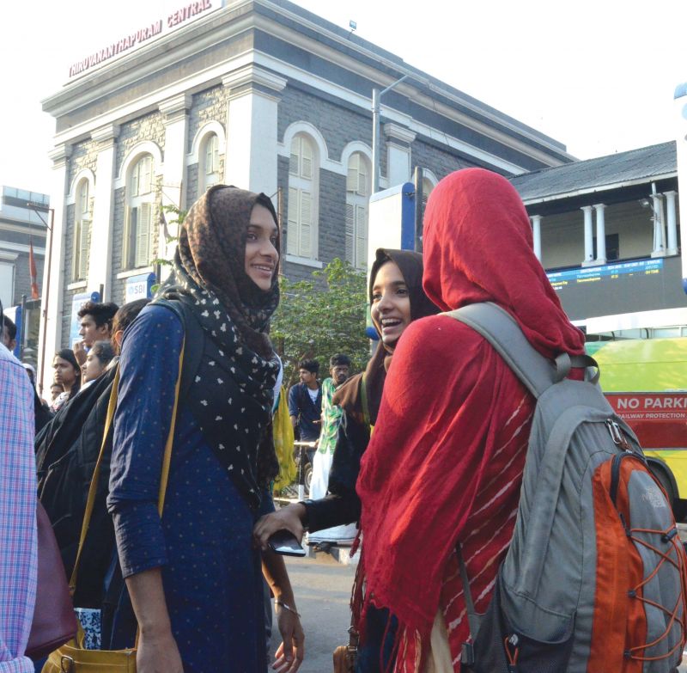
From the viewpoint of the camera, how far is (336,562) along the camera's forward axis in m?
8.05

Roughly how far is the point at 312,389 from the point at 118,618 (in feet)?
32.8

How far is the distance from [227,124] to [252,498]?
63.2 feet

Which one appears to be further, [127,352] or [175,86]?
[175,86]

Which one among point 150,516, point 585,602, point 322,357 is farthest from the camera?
point 322,357

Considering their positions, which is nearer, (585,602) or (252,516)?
(585,602)

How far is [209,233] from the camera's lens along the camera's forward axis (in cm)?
223

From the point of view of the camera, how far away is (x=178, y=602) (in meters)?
1.96

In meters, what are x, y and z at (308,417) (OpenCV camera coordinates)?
(-0.52, 1.20, 11.97)

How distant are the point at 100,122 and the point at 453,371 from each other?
25.0 metres

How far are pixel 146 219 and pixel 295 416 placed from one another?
13011mm

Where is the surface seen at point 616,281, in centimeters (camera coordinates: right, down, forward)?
(704, -142, 2083)

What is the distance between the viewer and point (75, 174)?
25.6 metres

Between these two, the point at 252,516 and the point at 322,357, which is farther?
the point at 322,357

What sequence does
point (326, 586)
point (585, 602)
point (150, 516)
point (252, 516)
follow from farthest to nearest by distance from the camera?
point (326, 586) → point (252, 516) → point (150, 516) → point (585, 602)

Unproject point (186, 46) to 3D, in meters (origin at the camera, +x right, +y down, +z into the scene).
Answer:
(-4.23, -7.80, 21.75)

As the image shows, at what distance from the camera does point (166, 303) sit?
2.09 metres

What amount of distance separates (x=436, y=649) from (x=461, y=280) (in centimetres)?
79

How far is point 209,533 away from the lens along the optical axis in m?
2.02

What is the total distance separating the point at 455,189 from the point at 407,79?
23320 millimetres

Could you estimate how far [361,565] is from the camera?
7.40 feet

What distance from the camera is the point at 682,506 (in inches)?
370

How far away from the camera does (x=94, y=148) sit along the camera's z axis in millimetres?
24922
